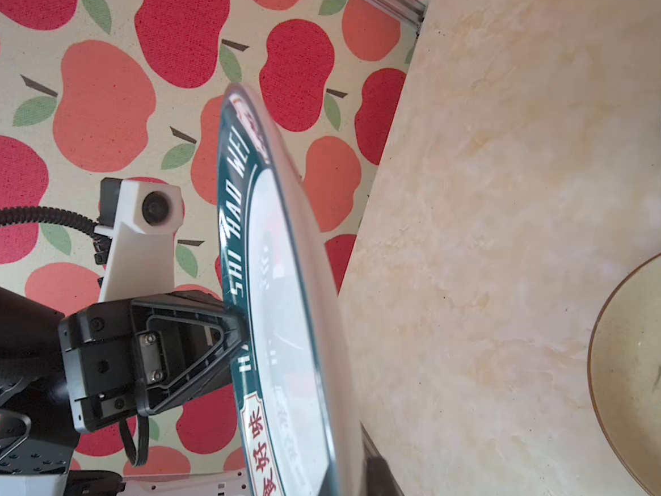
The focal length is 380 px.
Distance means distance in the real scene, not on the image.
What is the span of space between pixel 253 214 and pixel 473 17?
0.591 meters

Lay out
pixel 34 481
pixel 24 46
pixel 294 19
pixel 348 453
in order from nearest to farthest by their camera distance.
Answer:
pixel 348 453 < pixel 34 481 < pixel 24 46 < pixel 294 19

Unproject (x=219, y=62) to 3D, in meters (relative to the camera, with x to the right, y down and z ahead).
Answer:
(-0.191, -0.302, 0.692)

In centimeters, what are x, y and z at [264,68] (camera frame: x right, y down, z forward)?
(-11.8, -30.7, 72.0)

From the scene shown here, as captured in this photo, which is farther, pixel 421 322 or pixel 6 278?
pixel 6 278

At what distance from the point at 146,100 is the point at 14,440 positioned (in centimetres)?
52.4

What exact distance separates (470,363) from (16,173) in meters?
0.716

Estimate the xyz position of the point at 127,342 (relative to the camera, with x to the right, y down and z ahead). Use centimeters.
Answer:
(-12.3, 5.5, 23.9)

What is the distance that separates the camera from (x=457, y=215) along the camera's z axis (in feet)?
1.696

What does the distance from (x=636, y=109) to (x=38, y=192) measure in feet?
2.626

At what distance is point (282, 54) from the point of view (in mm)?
726

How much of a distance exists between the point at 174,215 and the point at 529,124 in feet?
1.292

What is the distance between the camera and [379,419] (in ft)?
1.903

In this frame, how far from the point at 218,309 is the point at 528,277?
324 millimetres

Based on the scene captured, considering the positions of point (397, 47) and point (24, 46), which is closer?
point (24, 46)

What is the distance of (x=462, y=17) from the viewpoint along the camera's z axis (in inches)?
23.94

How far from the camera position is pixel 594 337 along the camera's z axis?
292 millimetres

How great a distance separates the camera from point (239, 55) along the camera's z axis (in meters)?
0.701

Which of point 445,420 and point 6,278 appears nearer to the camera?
point 445,420

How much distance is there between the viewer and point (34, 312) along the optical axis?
0.904ft

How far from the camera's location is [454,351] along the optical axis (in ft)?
1.529

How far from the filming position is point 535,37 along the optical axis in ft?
1.502

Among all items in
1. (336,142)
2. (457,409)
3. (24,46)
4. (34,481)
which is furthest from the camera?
(336,142)
